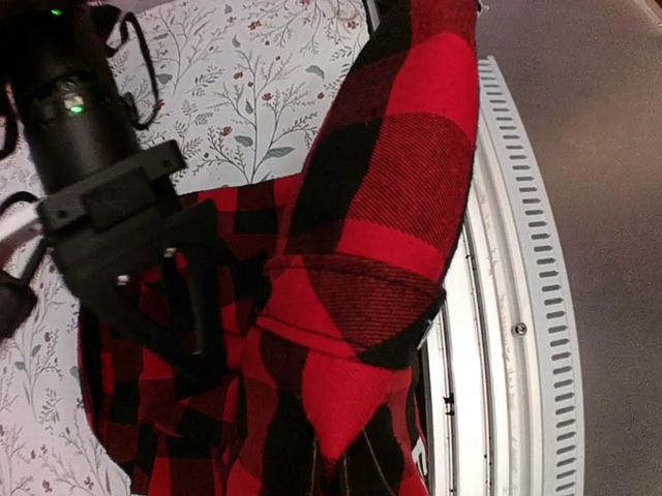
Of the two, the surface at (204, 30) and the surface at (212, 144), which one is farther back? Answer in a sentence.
It's the surface at (204, 30).

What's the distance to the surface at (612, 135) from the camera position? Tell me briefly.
277 mm.

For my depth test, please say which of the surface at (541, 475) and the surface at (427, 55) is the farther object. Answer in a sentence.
The surface at (541, 475) is the more distant one.

